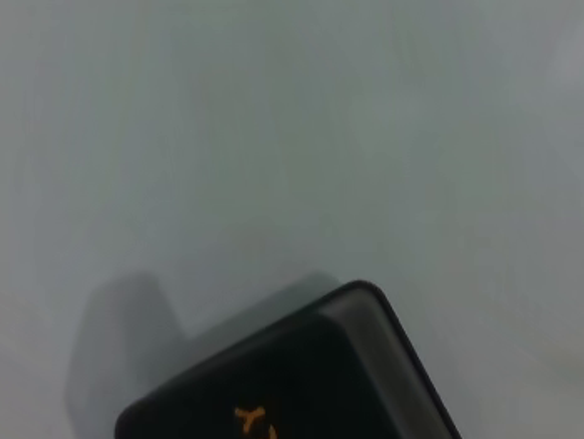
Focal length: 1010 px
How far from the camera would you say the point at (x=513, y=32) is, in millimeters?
316 millimeters.
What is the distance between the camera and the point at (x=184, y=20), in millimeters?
281 millimeters.
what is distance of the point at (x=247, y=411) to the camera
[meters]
0.237 meters.
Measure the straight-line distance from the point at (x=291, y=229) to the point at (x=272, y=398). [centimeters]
5.7 centimeters.
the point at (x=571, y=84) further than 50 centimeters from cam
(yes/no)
No.
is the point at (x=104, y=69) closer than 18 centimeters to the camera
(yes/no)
No.
